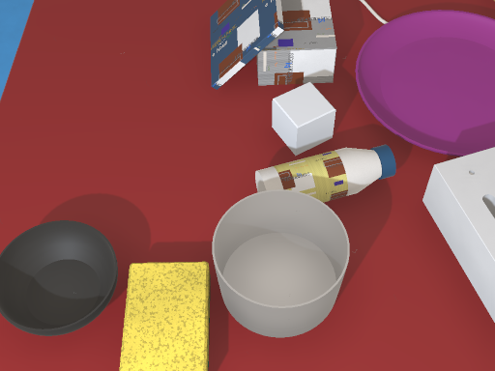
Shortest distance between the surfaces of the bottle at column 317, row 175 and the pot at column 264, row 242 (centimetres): 0.6 cm
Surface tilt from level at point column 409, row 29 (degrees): 25°
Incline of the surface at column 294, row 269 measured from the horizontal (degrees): 0°
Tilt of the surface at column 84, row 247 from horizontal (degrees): 47°
